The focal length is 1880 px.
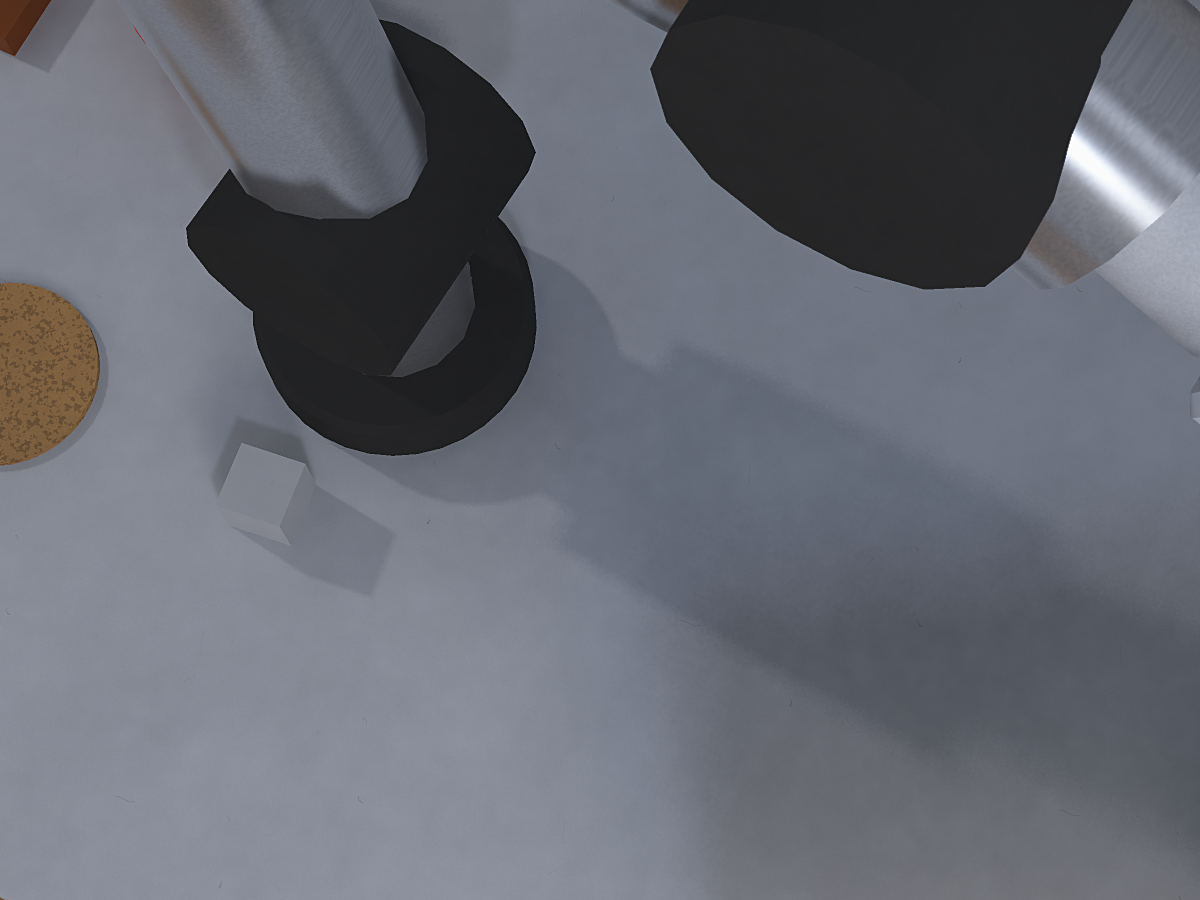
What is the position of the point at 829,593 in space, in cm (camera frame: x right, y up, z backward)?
(10.6, -6.6, -87.0)

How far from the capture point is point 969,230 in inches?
17.61

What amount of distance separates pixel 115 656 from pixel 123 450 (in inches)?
3.94

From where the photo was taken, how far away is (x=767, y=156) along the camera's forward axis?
0.470m

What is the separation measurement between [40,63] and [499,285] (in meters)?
0.280

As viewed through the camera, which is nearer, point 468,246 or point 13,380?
point 468,246

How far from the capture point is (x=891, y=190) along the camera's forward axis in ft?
1.480

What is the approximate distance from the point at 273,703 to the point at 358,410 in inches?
5.46

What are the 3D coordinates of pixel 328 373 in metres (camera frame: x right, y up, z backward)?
(-0.125, 0.035, -0.870)

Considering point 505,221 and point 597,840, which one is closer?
point 597,840

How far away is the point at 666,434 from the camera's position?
89.6cm

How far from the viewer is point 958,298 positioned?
36.12 inches

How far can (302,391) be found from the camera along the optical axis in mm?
868

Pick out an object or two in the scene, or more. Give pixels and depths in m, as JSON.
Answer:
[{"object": "cube", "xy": [266, 494], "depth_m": 0.855}]

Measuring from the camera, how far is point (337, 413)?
0.864 metres

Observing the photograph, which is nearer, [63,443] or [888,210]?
[888,210]

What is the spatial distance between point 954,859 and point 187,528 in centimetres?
38.2

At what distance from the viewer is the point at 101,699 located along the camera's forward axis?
857mm
